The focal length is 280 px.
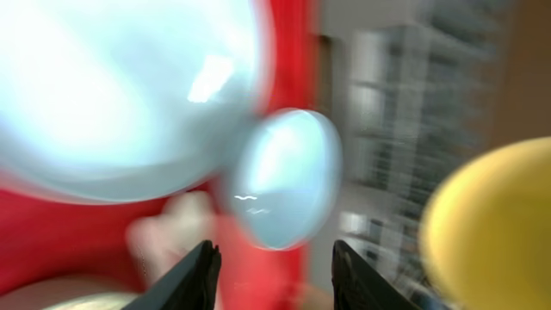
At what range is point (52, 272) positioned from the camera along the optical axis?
156 millimetres

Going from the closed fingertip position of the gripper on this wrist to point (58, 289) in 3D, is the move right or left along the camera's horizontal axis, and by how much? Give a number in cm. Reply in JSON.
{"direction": "left", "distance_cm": 11.1}

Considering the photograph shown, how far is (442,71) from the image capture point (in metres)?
0.473

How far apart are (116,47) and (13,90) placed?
2.06 inches

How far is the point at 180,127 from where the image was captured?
0.639 feet

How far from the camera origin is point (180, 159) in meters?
0.200

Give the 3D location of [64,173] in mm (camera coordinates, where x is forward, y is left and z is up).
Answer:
(151, 116, -9)

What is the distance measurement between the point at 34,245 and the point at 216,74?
5.86 inches

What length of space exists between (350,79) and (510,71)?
1.682 feet

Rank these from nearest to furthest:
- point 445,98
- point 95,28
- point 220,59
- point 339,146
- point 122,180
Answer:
point 95,28
point 122,180
point 220,59
point 339,146
point 445,98

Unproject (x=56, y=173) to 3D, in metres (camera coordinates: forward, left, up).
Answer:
(0.148, 0.118, -0.009)

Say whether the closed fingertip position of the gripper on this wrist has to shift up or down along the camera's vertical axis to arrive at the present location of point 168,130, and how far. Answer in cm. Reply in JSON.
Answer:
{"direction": "up", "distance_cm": 5.1}

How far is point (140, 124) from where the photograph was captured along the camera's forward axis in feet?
0.571

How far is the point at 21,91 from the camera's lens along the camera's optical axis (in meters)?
0.131

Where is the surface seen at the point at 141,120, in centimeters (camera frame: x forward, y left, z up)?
(17.4, 8.4, 2.3)

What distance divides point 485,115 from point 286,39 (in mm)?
579

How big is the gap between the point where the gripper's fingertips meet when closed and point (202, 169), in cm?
12.6

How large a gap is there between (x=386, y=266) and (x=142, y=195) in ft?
0.848

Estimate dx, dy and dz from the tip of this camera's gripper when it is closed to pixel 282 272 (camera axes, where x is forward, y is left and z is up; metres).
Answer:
(0.224, -0.009, -0.099)

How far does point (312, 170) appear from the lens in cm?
27.2

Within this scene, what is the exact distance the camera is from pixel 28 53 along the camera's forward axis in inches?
5.16

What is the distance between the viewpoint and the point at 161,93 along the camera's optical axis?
18.0cm

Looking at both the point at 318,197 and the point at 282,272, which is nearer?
the point at 318,197

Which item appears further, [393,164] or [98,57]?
[393,164]

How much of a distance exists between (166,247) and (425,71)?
1.469 ft

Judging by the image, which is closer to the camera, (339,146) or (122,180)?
(122,180)

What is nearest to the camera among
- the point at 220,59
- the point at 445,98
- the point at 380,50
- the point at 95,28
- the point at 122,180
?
the point at 95,28
